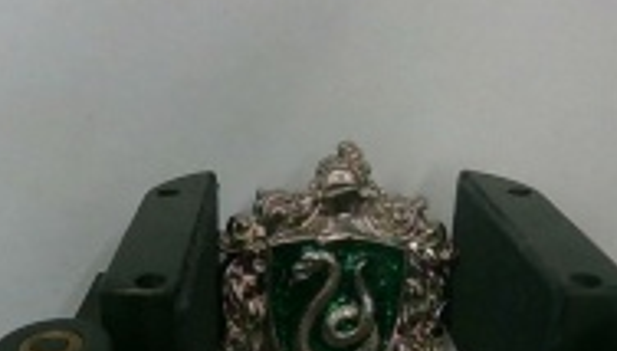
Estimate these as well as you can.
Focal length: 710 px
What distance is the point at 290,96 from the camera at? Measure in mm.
approx. 119 mm

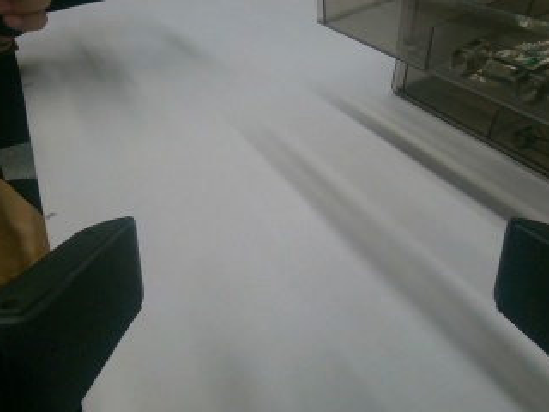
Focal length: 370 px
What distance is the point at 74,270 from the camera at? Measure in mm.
approx. 65 mm

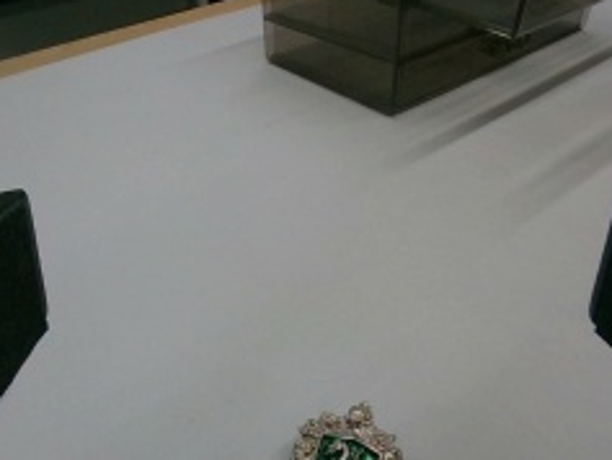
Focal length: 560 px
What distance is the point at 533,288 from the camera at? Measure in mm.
approx. 243 mm

